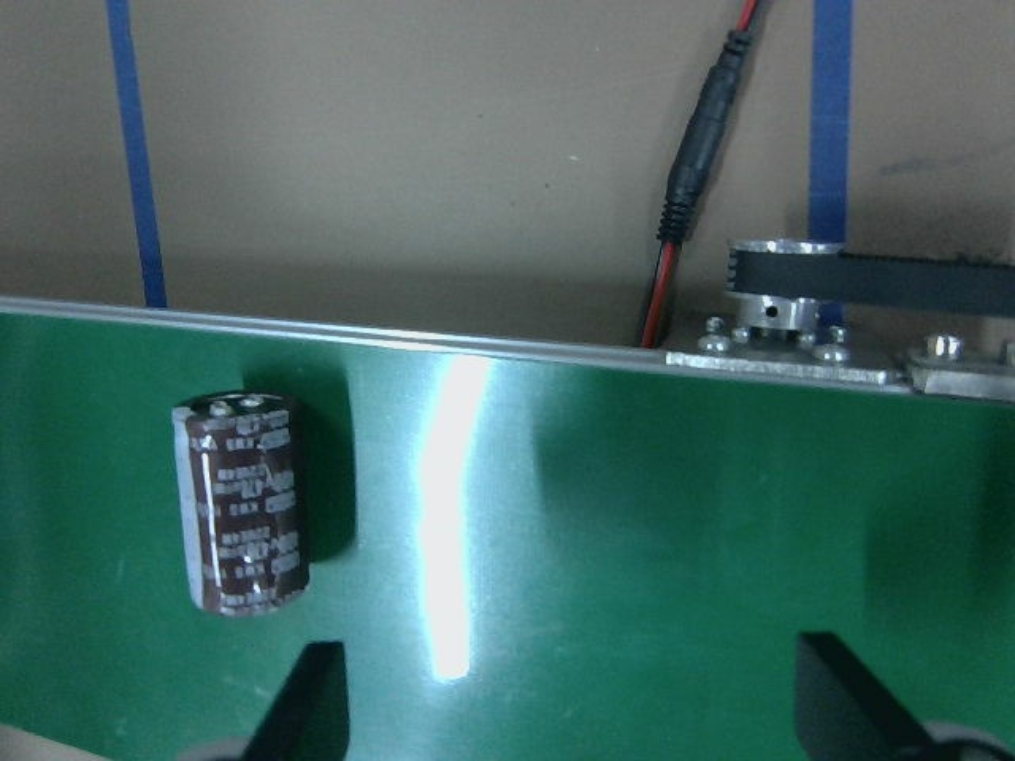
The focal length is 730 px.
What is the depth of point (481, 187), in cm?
24.0
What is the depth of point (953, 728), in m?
0.16
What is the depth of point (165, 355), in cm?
21.0
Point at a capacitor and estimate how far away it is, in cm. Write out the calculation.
Pixel: (238, 463)
Opposite edges: (233, 392), (249, 615)
Span in the image = √((249 − 233)² + (615 − 392)²) = 224 px
True span ≈ 5.9 cm
Depth = focal length × true span ÷ span in the image = 730 × 5.9 ÷ 224 = 19.2 cm
